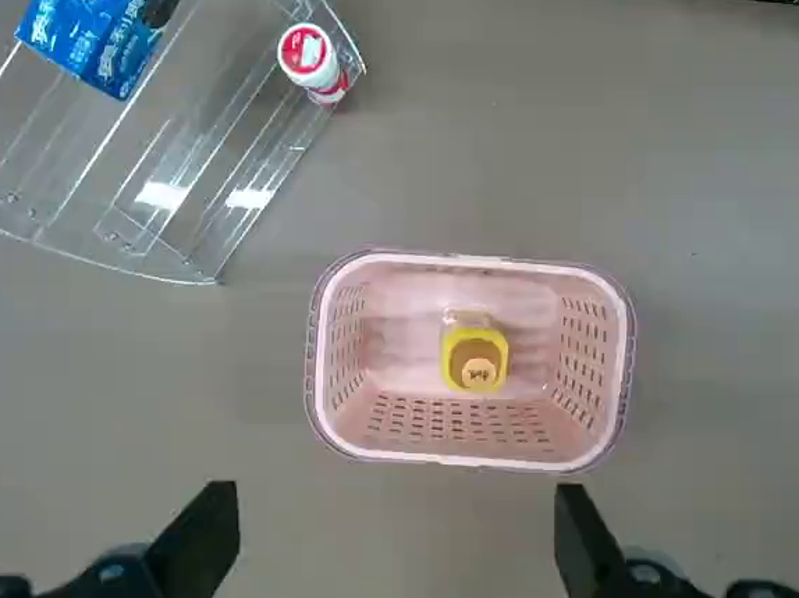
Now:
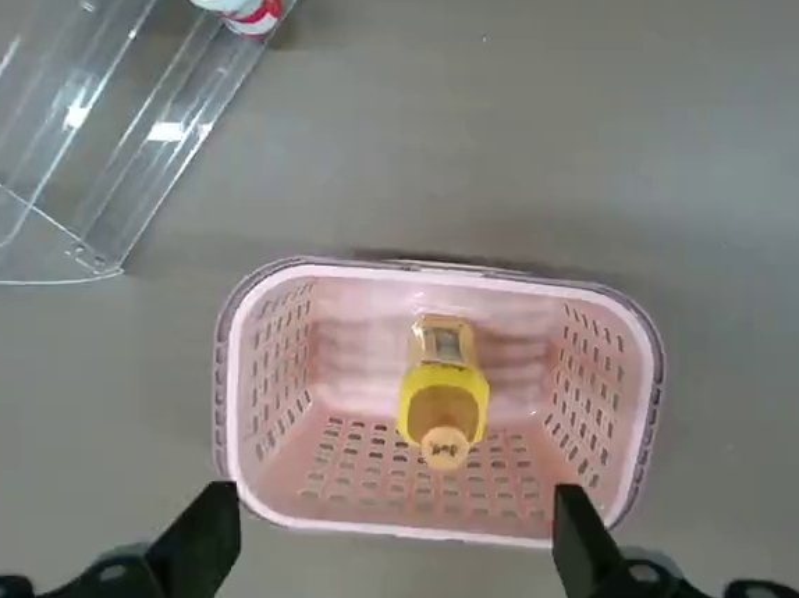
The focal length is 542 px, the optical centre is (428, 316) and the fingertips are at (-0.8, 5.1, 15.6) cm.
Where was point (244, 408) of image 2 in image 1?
[326, 364]
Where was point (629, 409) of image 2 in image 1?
[612, 359]
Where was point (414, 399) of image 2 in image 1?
[453, 349]
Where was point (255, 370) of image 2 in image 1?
[332, 339]
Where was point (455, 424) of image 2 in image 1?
[486, 358]
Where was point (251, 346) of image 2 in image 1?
[331, 319]
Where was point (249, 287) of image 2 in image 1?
[335, 271]
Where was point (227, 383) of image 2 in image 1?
[317, 341]
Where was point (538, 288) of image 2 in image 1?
[542, 268]
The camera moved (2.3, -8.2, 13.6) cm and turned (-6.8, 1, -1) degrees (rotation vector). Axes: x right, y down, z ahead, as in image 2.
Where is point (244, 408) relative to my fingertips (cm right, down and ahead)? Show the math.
Same point in image 1: (326, 364)
Lens distortion: small
Corrected for the turn = (326, 364) rotated by (6.8, -1, 1) degrees = (316, 298)
Disparity in y = 298 − 408 = -110 px
Pixels from centre = 298 − 316 = -18 px
Depth = (focal length × move down − pixels from centre × move ahead) ÷ disparity = (542 × (-8.2) − (-18) × 13.6) ÷ (-110) = (-4444.4 − (-244.8)) ÷ (-110) = -4199.6 ÷ (-110) = 38.2 cm
Right of the camera = (x − centre x) × depth ÷ focal length = (244 − 428) × 38.2 ÷ 542 = -13.0 cm
Down from the camera = (y − centre y) × depth ÷ focal length = (408 − 316) × 38.2 ÷ 542 = 6.5 cm
From the fingertips = (right, down, depth) − fingertips = (-13.0, 6.5, 38.2) − (-0.8, 5.1, 15.6) = (-12.2, 1.4, 22.6) cm
Between the fingers? no
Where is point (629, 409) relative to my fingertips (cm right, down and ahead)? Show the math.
Same point in image 1: (612, 359)
Lens distortion: small
Corrected for the turn = (612, 359) rotated by (6.8, -1, 1) degrees = (601, 298)
Disparity in y = 298 − 409 = -111 px
Pixels from centre = 298 − 316 = -18 px
Depth = (focal length × move down − pixels from centre × move ahead) ÷ disparity = (542 × (-8.2) − (-18) × 13.6) ÷ (-111) = (-4444.4 − (-244.8)) ÷ (-111) = -4199.6 ÷ (-111) = 37.8 cm
Right of the camera = (x − centre x) × depth ÷ focal length = (629 − 428) × 37.8 ÷ 542 = 14.0 cm
Down from the camera = (y − centre y) × depth ÷ focal length = (409 − 316) × 37.8 ÷ 542 = 6.5 cm
From the fingertips = (right, down, depth) − fingertips = (14.0, 6.5, 37.8) − (-0.8, 5.1, 15.6) = (14.8, 1.4, 22.2) cm
Between the fingers? no
